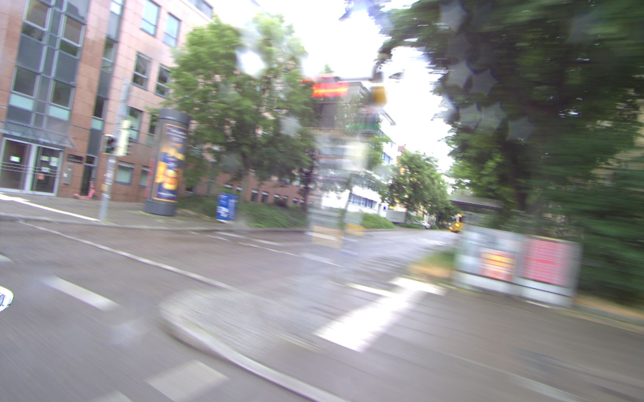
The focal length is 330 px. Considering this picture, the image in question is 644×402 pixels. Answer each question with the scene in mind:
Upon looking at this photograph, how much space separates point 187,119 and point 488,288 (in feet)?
47.2

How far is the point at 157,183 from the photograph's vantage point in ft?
50.4

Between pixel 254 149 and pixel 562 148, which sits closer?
pixel 562 148

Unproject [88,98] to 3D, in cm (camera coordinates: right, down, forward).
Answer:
(-1306, -595, 1838)

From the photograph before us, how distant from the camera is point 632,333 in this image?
228 inches

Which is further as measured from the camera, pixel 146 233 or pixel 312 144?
pixel 312 144

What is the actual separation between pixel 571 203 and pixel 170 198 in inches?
599

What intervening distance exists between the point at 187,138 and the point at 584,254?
15713 mm

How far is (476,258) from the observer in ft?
25.5

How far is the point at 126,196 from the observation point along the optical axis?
69.6 feet

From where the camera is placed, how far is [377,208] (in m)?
62.5

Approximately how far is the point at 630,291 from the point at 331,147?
709 cm

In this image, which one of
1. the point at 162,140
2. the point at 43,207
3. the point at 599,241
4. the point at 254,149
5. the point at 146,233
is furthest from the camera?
the point at 254,149

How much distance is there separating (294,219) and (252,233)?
5.16m

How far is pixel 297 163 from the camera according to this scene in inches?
792

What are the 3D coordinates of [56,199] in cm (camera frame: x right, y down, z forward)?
(-1311, -50, 1623)

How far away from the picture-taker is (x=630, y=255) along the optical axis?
19.2 feet

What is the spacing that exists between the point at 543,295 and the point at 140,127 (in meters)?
22.8

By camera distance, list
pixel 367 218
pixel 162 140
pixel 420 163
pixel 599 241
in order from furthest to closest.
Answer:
pixel 420 163, pixel 367 218, pixel 162 140, pixel 599 241

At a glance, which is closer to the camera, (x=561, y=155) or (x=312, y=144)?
(x=561, y=155)

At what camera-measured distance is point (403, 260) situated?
35.7ft

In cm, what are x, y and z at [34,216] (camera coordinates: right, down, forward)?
(-877, 19, 1004)

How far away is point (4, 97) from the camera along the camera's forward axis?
15.4 metres
